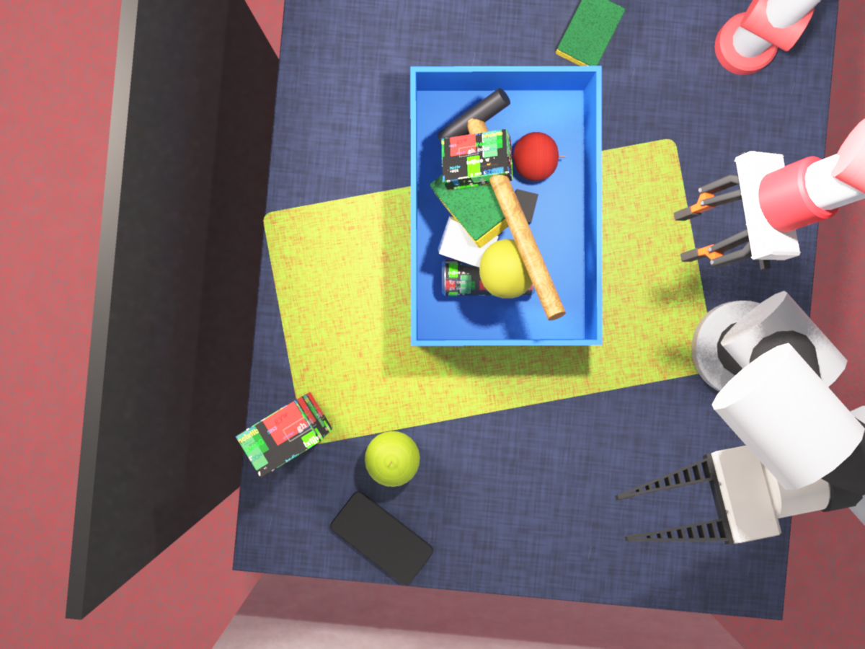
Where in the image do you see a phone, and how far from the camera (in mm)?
(381,538), 1542 mm

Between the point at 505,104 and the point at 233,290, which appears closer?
the point at 505,104

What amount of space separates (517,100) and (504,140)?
6.17 inches

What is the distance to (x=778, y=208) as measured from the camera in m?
1.069

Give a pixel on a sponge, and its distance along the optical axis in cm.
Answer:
(590, 32), 152.2 cm

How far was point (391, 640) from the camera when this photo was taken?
1.613 metres

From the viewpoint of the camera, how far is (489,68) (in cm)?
143.0

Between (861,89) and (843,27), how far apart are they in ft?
0.491

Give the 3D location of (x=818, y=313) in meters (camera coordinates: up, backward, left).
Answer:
(0.026, -2.409, -0.886)

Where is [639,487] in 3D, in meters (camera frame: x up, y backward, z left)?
(-0.196, -1.264, -0.250)

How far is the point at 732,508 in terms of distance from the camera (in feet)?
4.106

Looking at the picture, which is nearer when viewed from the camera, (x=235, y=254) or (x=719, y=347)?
(x=719, y=347)

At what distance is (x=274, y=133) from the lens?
155.0 centimetres

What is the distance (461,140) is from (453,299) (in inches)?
9.55

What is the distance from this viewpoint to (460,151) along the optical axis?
4.690 ft

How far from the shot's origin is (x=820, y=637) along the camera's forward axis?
7.902ft

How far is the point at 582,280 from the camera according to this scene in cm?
154.6

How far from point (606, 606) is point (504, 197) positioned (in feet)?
2.971

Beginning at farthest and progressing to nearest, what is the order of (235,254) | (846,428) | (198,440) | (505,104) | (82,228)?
1. (82,228)
2. (235,254)
3. (198,440)
4. (505,104)
5. (846,428)
